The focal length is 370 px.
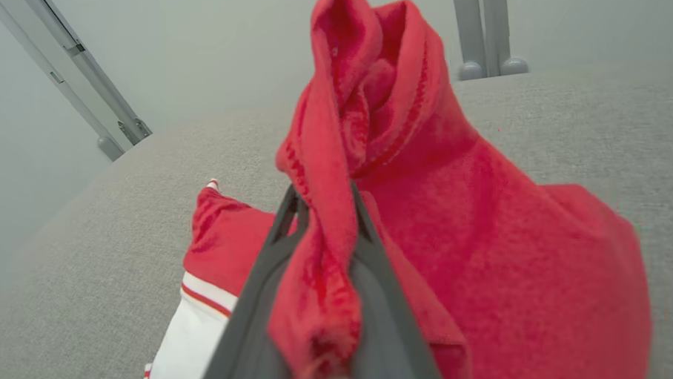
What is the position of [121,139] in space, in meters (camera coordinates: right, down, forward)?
(-0.693, -0.158, 1.115)

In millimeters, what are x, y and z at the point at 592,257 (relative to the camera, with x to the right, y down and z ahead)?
(110, 29, 167)

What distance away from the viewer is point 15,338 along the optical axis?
31.4 cm

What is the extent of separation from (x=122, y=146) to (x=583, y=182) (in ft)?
4.037

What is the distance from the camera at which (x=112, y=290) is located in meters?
0.307

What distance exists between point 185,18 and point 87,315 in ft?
2.321

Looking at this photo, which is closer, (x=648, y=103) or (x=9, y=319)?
(x=648, y=103)

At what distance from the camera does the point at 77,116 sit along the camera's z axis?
3.216 ft

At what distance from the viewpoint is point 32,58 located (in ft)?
2.839

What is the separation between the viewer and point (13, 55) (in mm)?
826

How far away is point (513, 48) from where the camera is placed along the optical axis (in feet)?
1.987

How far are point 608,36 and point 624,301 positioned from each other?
0.556 meters

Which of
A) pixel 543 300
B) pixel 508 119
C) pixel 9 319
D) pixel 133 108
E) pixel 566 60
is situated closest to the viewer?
pixel 543 300

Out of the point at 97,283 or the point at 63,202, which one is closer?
the point at 97,283

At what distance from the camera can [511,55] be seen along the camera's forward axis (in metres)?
0.616

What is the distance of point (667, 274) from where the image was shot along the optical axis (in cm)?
17.9

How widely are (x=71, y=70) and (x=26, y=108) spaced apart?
0.172m

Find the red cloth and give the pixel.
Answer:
(426, 206)
